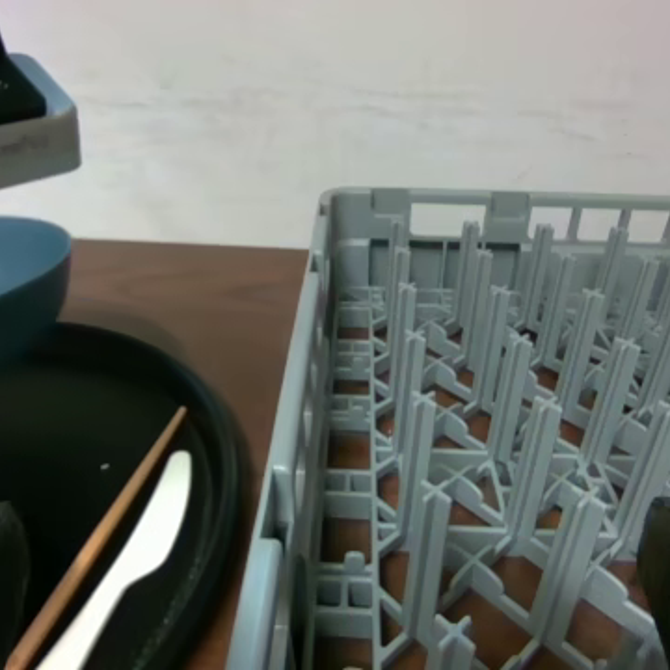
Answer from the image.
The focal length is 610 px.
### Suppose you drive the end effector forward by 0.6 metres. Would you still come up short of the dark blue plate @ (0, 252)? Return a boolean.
false

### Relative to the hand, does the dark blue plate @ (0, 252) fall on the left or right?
left

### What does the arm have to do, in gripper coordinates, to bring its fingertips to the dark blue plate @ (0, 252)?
left 0.208 metres, down 0.038 metres, forward 0.287 metres

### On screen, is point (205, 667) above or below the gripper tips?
below

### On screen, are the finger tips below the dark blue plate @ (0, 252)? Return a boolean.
true

